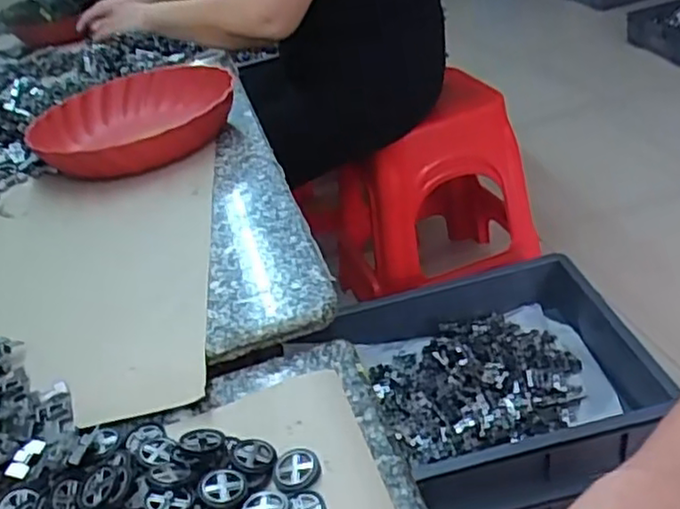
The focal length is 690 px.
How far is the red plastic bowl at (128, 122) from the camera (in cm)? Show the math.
Opposite edges: (27, 145), (233, 81)
True size ≈ 25.6 cm
Size in pixels = √((233 - 27)² + (145 - 81)²) = 216 px
Distance = focal length · true size / size in pixels = 690 · 25.6 / 216 = 81.8 cm
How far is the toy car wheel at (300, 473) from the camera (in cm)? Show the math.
Opposite edges: (273, 471), (321, 471)
True size ≈ 2.8 cm
Size in pixels = 321 - 273 = 48 px
Distance = focal length · true size / size in pixels = 690 · 2.8 / 48 = 40.2 cm
